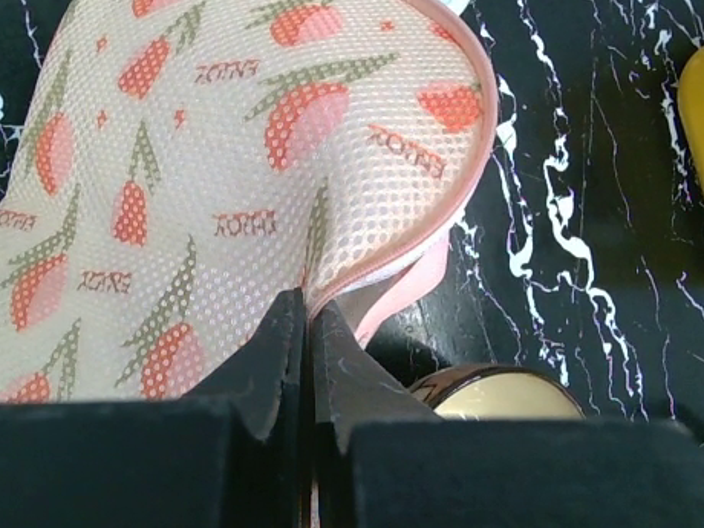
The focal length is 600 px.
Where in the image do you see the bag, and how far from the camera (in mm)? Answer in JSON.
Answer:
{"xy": [196, 150], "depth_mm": 178}

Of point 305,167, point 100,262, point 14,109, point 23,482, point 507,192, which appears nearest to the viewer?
point 23,482

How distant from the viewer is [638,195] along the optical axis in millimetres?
411

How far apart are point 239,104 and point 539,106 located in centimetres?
25.3

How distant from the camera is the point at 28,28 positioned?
0.25 m

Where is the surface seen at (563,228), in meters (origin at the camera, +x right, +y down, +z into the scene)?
(0.133, -0.023, 0.383)

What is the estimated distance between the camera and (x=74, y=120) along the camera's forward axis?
0.671 feet

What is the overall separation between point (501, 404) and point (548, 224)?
0.14 meters

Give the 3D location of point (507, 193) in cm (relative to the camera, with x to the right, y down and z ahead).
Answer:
(9.3, -4.3, 36.2)

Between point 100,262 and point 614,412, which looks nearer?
point 100,262

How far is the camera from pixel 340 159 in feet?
0.50

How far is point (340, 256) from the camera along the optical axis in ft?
0.46

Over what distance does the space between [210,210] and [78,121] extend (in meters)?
0.07

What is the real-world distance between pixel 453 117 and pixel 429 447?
0.14 meters

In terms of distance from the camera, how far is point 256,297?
160 millimetres

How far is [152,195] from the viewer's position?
0.18m

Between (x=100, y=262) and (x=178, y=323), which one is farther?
(x=100, y=262)

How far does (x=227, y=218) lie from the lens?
17.0 cm
